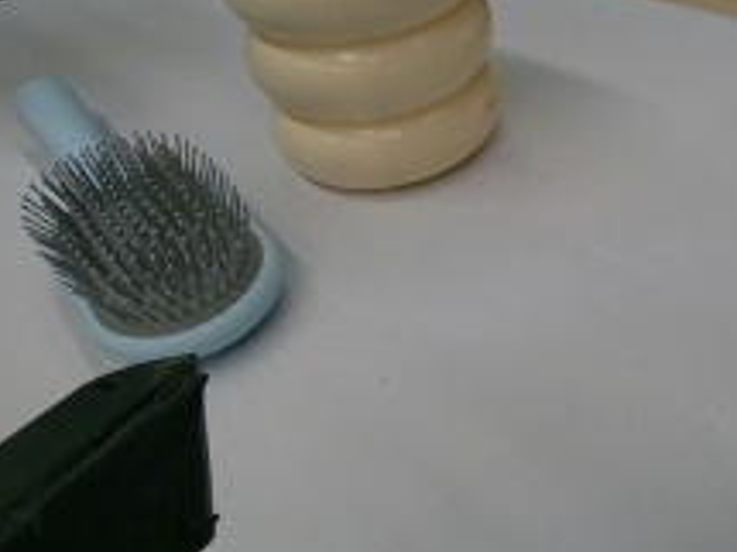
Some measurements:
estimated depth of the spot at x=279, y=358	26.5 cm
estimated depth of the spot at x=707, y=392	20.9 cm
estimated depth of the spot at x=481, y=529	19.6 cm
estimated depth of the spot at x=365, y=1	26.8 cm
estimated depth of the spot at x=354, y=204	32.4 cm
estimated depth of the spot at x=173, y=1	54.8 cm
